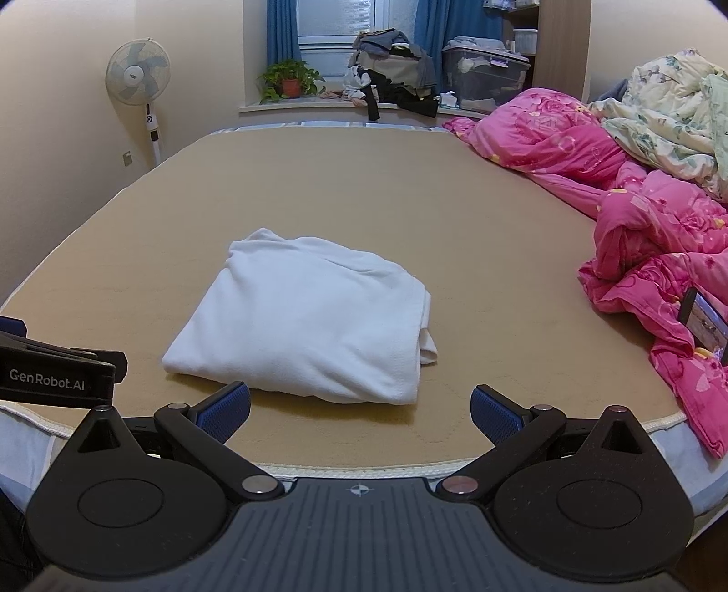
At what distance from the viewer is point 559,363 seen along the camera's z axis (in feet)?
1.267

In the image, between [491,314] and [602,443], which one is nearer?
[602,443]

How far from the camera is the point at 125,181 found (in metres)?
1.791

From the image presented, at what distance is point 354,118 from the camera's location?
6.325ft

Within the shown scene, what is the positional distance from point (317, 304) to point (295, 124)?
1.514 m

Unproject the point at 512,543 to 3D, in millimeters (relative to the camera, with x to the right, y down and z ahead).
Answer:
(24, 37, 40)

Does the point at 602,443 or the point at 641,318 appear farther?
the point at 641,318

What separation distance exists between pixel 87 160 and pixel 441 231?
2.056 m

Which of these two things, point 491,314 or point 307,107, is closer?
point 491,314

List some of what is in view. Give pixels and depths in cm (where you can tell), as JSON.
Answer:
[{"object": "pink quilt", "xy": [660, 255]}, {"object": "floral blanket", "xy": [674, 114]}, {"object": "tan mattress", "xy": [410, 191], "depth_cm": 79.8}, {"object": "phone", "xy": [705, 319]}, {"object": "white garment", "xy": [305, 319], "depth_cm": 32.3}, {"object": "potted plant", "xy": [291, 82], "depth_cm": 203.5}]

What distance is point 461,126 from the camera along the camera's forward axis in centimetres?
142.2

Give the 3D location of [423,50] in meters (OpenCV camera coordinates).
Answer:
(0.463, -1.859, 1.942)

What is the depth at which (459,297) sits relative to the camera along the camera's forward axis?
48.4 cm

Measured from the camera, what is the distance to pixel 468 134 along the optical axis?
1.269 meters

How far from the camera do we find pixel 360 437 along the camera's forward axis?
1.035 ft

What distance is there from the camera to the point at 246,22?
5.104ft

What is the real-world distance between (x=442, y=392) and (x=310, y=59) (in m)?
2.781

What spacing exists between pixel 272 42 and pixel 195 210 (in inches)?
89.12
